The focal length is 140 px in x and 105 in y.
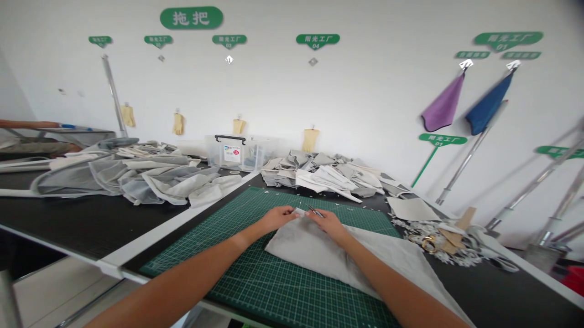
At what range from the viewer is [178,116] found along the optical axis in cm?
167.6

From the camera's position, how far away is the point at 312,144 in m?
1.334

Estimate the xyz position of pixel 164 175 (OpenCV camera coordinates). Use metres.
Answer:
(-0.547, 0.071, 0.615)

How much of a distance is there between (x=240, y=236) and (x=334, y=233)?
9.35 inches

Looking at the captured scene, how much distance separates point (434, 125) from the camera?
3.538ft

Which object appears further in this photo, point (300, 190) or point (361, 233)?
point (300, 190)

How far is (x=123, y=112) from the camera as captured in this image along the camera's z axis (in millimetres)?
2031

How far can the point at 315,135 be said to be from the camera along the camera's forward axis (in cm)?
130.4

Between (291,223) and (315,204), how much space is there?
0.633ft

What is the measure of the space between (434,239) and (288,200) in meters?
0.520

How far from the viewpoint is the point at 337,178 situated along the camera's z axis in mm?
777

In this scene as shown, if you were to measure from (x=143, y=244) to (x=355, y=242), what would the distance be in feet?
1.712

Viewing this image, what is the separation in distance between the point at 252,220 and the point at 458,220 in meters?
0.888

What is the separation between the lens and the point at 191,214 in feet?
1.496

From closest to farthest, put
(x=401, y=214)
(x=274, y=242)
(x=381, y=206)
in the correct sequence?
(x=274, y=242) → (x=401, y=214) → (x=381, y=206)

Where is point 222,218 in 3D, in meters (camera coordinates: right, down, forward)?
(-0.218, 0.242, 0.461)

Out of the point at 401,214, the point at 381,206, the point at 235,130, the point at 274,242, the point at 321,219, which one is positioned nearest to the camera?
the point at 274,242

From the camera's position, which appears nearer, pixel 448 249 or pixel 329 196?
pixel 448 249

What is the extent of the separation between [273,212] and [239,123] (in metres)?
1.353

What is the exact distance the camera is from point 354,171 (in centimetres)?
86.8

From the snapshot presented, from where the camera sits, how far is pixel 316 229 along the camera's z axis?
44.3 centimetres

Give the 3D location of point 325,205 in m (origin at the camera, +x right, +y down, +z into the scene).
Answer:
(0.157, 0.243, 0.605)

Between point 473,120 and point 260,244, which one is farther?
point 473,120
